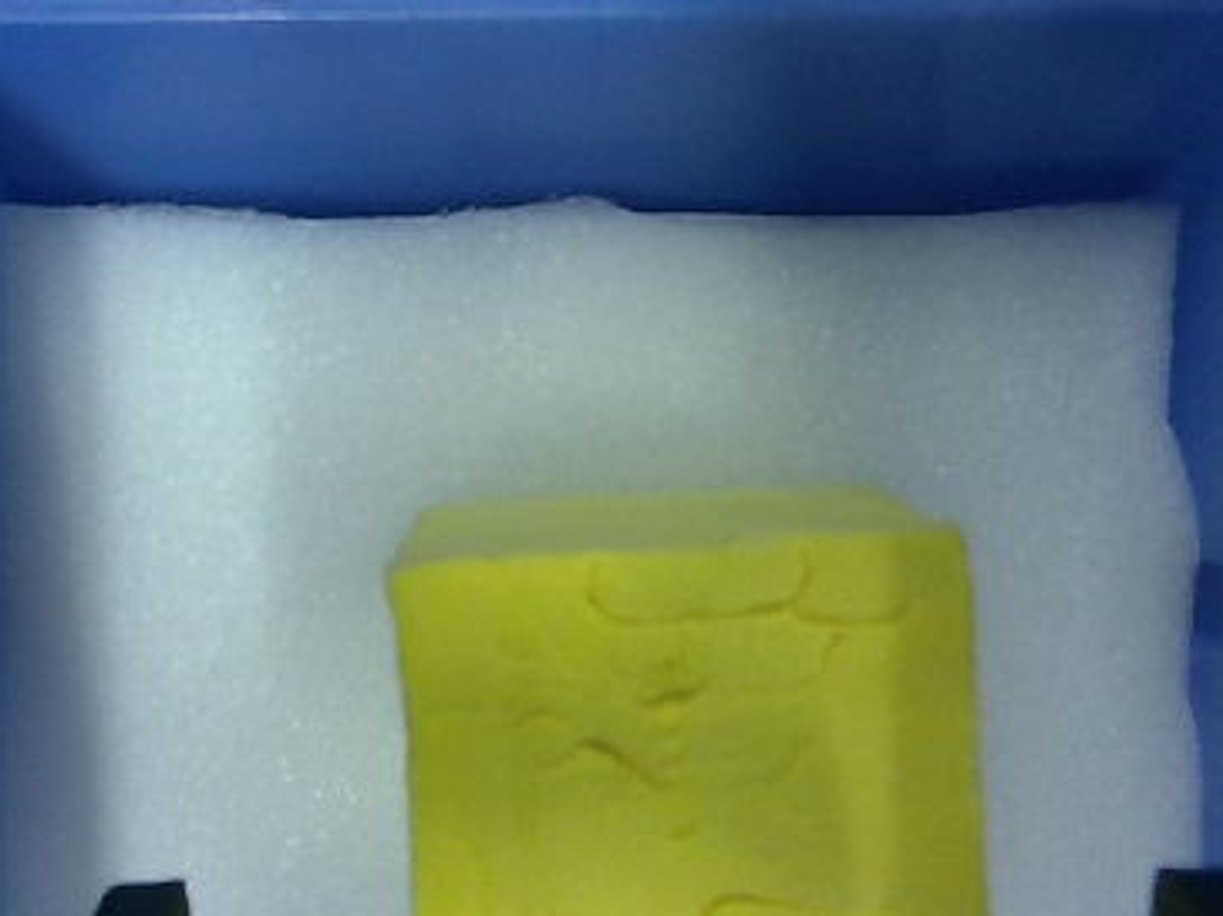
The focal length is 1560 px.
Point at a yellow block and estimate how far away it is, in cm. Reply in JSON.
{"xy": [699, 823], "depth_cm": 16.1}
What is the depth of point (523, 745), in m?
0.162
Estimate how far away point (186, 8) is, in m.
0.188
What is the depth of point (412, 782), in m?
0.162
